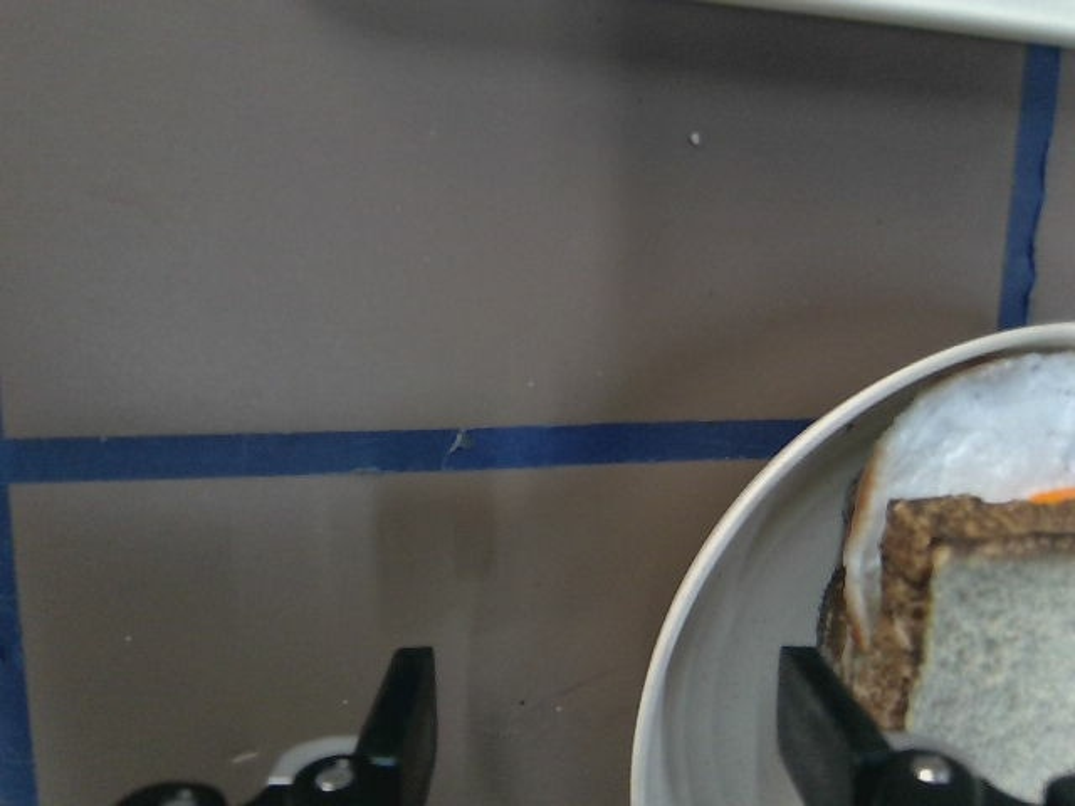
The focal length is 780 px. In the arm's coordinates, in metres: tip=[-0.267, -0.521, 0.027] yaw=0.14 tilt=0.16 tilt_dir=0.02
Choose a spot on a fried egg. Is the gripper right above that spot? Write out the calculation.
Fried egg: at (986, 435)
Going straight down, the gripper lands at: (573, 624)
Error right in the image ~ 0.087 m
Error up in the image ~ 0.047 m
Image right, in the arm's axes = (cos(yaw), sin(yaw)) = (cos(0.14), sin(0.14)) = (0.990, 0.140)
Image up, in the arm's axes = (-sin(yaw), cos(yaw)) = (-0.140, 0.990)
Move = error right * image right + error up * image up = 0.087 * (0.990, 0.140) + 0.047 * (-0.140, 0.990) = (0.080, 0.059) m
New position = tip + move = (-0.267, -0.521) + (0.080, 0.059) = (-0.187, -0.462) m
Length of the move = sqrt(0.080**2 + 0.059**2) = 0.099 m
Lined up (within 0.02 m)? 0.099 >= 0.02, so no
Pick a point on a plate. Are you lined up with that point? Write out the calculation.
Plate: at (748, 596)
Going straight down, the gripper lands at: (573, 624)
Error right in the image ~ 0.040 m
Error up in the image ~ 0.007 m
Image right, in the arm's axes = (cos(yaw), sin(yaw)) = (cos(0.14), sin(0.14)) = (0.990, 0.140)
Image up, in the arm's axes = (-sin(yaw), cos(yaw)) = (-0.140, 0.990)
Move = error right * image right + error up * image up = 0.040 * (0.990, 0.140) + 0.007 * (-0.140, 0.990) = (0.039, 0.013) m
New position = tip + move = (-0.267, -0.521) + (0.039, 0.013) = (-0.228, -0.508) m
Length of the move = sqrt(0.039**2 + 0.013**2) = 0.041 m
Lined up (within 0.02 m)? 0.041 >= 0.02, so no
